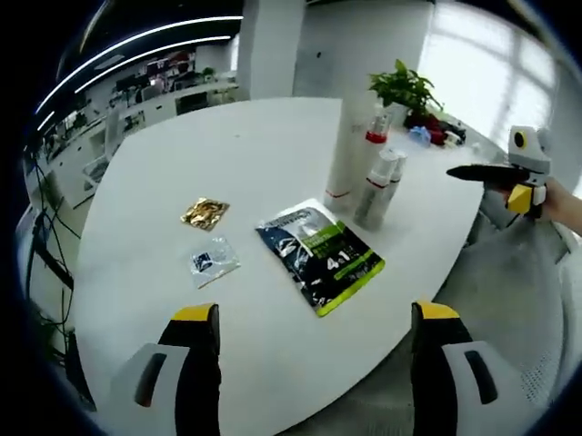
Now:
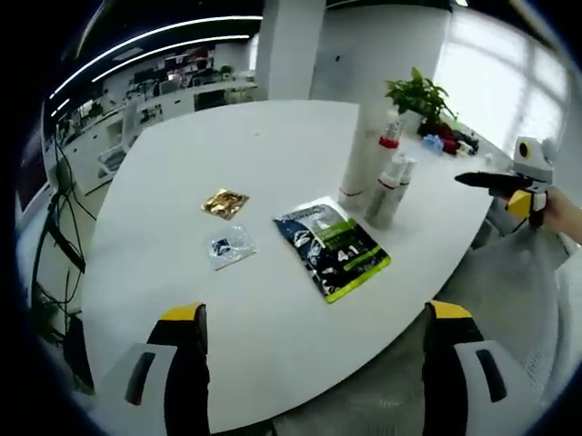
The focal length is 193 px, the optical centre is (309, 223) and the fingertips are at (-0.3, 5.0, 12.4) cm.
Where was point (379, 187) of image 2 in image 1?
[368, 186]
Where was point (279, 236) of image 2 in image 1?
[263, 246]
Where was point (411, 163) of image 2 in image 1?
[401, 158]
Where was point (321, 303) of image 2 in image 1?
[312, 318]
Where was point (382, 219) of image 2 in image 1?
[372, 220]
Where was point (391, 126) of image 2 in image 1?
[378, 119]
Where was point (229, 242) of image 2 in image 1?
[210, 256]
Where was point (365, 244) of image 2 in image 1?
[355, 249]
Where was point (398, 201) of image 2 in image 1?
[389, 200]
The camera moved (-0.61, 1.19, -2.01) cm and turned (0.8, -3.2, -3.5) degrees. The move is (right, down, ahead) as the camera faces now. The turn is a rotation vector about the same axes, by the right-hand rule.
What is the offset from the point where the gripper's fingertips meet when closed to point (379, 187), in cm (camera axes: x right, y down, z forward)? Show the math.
Same point in image 1: (368, 186)
Lens distortion: small
Without the rotation = (368, 186) rotated by (-0.8, 3.2, 3.5) degrees = (382, 192)
Disparity in y = 192 - 187 = 5 px, too small to triangulate
Depth ≈ 26.2 cm
Right of the camera ≈ 10.1 cm
Down from the camera ≈ -5.2 cm
Offset = (right, down, depth) - fingertips = (10.1, -5.2, 26.2) - (-0.3, 5.0, 12.4) = (10.4, -10.2, 13.8) cm
If I closed now, would that point be between the fingertips? no
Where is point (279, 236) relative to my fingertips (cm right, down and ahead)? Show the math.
Same point in image 1: (263, 246)
Lens distortion: small
Without the rotation = (263, 246) rotated by (-0.8, 3.2, 3.5) degrees = (273, 246)
Disparity in y = 246 - 236 = 10 px
Pixels from centre = 246 - 223 = 23 px
Depth = (focal length × move down - pixels from centre × move ahead) / disparity = (193 × 1.19 - 23 × (-2.01)) / 10 = (229.67 - (-46.23)) / 10 = 275.9 / 10 = 27.6 cm
Right of the camera = (x - centre x) × depth / focal length = (279 - 309) × 27.6 / 193 = -4.3 cm
Down from the camera = (y - centre y) × depth / focal length = (236 - 223) × 27.6 / 193 = 1.9 cm
Offset = (right, down, depth) - fingertips = (-4.3, 1.9, 27.6) - (-0.3, 5.0, 12.4) = (-4.0, -3.1, 15.2) cm
If I closed now, would that point be between the fingertips? no
